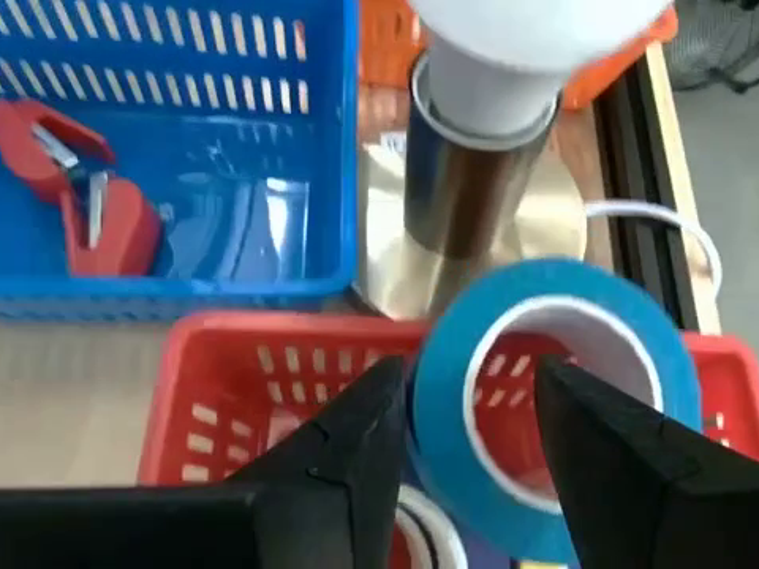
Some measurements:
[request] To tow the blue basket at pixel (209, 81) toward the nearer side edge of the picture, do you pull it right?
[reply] no
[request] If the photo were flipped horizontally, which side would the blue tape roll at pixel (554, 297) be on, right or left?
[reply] left
